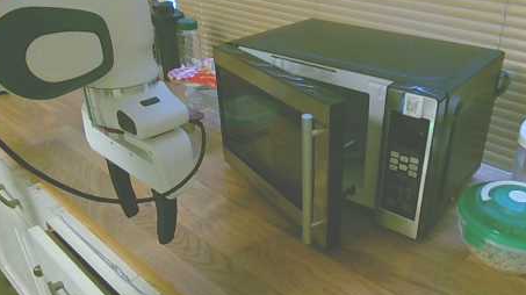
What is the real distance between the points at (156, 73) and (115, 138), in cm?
10.7
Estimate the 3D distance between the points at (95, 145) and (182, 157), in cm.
17.3
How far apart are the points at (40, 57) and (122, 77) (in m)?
0.10
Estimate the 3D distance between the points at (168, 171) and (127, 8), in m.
0.17
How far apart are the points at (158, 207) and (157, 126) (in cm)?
12.8
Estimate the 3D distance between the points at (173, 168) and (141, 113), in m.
0.07
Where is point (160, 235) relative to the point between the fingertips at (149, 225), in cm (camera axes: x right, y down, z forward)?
2.9, 0.7, -4.1
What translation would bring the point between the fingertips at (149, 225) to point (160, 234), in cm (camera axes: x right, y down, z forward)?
2.9, 0.6, -4.2
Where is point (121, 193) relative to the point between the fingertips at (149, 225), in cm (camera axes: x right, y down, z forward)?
-3.7, -4.6, -0.5
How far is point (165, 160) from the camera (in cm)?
50.9
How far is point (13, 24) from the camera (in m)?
0.40
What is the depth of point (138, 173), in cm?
56.4
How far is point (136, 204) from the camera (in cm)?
66.7
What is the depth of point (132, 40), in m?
0.49
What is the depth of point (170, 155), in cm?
51.2
